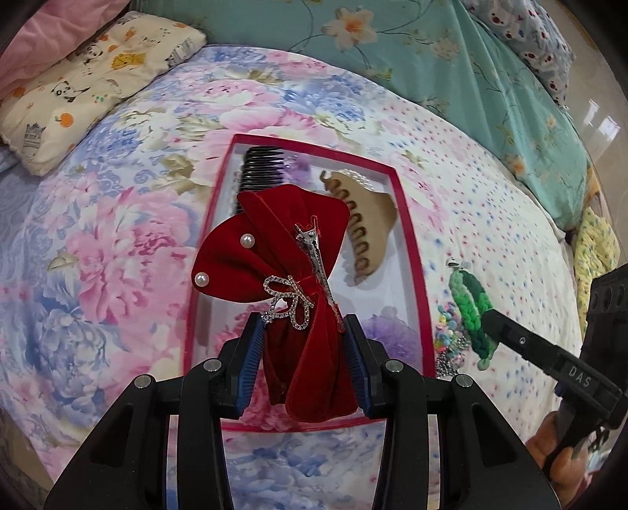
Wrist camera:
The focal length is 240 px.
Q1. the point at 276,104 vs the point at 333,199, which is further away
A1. point at 276,104

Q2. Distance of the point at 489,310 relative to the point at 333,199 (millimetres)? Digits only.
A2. 144

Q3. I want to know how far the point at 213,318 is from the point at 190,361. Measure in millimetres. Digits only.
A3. 42

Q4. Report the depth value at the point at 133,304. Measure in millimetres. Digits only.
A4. 168

